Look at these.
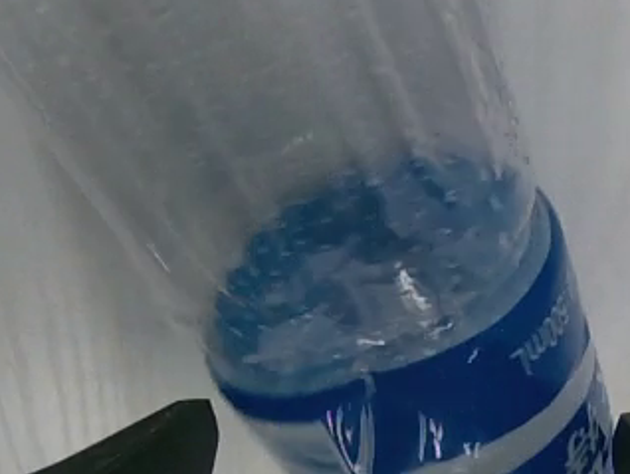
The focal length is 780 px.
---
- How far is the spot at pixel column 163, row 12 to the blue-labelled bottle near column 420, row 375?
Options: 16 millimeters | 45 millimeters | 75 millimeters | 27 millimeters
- 75 millimeters
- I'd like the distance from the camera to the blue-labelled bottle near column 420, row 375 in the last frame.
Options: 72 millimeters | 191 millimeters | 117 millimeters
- 117 millimeters
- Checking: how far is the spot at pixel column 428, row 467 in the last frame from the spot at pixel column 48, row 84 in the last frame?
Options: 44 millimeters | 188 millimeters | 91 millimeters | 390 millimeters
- 91 millimeters
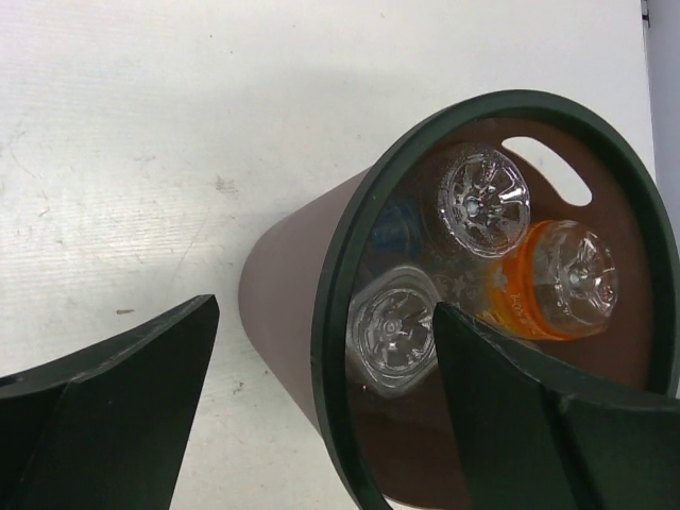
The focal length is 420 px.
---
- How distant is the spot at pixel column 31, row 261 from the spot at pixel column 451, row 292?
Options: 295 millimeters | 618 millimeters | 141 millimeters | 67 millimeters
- 295 millimeters
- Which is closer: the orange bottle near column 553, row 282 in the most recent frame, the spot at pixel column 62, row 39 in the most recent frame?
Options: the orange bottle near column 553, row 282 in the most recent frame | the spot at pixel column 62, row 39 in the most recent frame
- the orange bottle near column 553, row 282 in the most recent frame
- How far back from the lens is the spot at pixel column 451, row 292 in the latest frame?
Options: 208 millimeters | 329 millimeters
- 208 millimeters
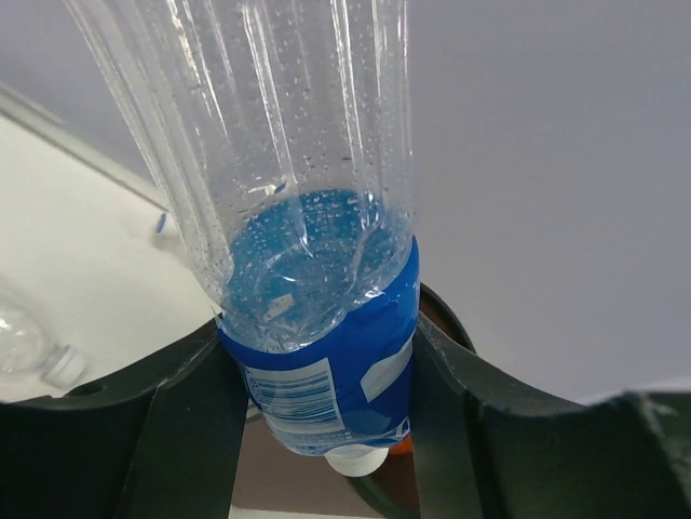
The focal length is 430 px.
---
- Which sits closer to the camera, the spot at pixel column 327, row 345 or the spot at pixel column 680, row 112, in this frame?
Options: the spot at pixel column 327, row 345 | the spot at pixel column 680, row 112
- the spot at pixel column 327, row 345
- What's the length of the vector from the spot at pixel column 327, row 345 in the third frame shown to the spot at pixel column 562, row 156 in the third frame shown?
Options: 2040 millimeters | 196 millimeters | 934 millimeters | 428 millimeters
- 428 millimeters
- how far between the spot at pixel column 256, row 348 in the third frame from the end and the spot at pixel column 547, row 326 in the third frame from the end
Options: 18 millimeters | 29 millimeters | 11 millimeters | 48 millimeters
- 48 millimeters
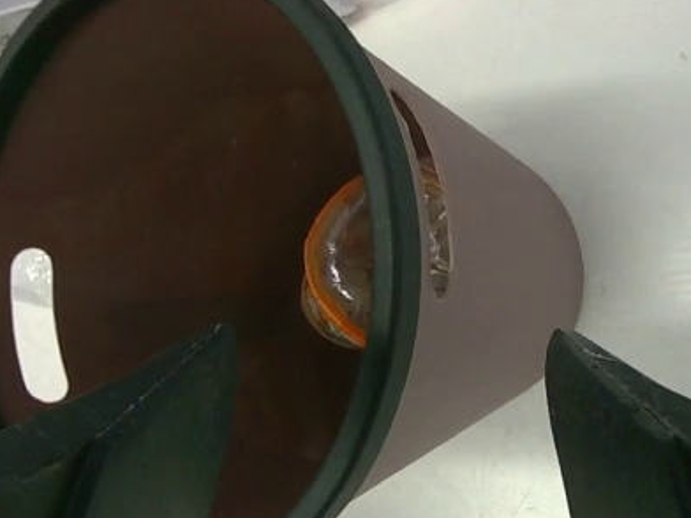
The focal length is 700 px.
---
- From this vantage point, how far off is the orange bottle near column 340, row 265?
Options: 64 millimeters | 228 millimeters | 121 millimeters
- 228 millimeters
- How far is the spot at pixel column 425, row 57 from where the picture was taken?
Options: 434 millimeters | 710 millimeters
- 434 millimeters
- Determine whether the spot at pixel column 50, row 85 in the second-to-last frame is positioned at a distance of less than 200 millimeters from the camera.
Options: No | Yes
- No
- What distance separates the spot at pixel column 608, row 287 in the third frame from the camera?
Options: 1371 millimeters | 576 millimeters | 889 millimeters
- 576 millimeters
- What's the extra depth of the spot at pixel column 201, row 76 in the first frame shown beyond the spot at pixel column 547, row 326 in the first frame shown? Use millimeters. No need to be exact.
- 23 millimeters
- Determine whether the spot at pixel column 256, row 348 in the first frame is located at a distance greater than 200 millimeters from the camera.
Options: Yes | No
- No
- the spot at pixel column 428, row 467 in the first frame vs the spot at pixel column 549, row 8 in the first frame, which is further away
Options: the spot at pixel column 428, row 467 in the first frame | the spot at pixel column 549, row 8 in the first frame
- the spot at pixel column 549, row 8 in the first frame
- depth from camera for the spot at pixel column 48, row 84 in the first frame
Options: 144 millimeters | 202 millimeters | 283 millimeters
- 144 millimeters
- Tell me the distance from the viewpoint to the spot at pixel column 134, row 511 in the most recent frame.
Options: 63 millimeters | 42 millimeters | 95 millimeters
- 95 millimeters
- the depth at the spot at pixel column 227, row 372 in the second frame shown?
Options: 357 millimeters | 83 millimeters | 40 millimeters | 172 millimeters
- 357 millimeters
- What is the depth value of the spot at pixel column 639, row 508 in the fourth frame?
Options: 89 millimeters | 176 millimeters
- 89 millimeters
